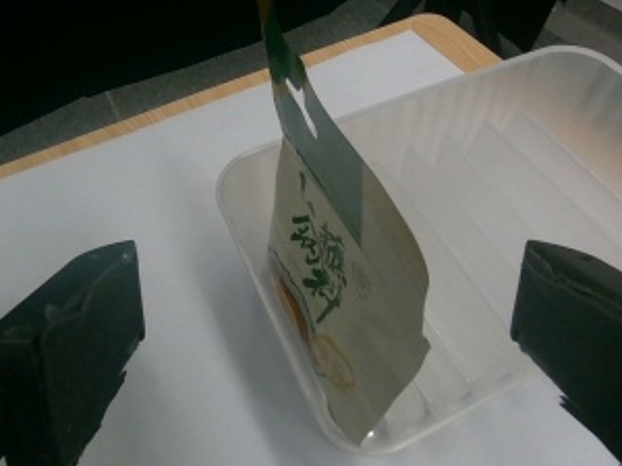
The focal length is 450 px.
Tell me the distance between the camera and the surface at 152,452. -> Approx. 22.9 cm.
Can you tell how far the pouch at pixel 338,270 is from the camera? -> Approx. 16.5 cm.
how far is the pouch at pixel 338,270 from the surface at 23,112 in real life -> Approx. 128.4 cm.
How far is the tub at pixel 579,164 to the surface at 152,452? -> Approx. 28.1 cm.
Do you think the surface at 23,112 or the tub at pixel 579,164 is closer to the camera? -> The tub at pixel 579,164.
